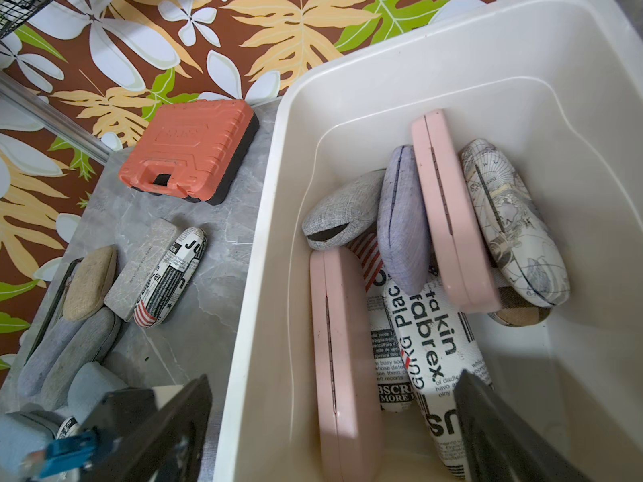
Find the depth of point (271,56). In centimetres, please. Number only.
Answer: 51.8
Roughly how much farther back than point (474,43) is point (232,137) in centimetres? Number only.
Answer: 27.2
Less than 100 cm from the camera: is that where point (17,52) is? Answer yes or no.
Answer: yes
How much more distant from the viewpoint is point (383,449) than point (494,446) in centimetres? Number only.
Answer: 15.8
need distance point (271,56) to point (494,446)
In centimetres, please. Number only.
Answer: 60.2
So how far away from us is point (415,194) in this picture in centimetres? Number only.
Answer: 21.6
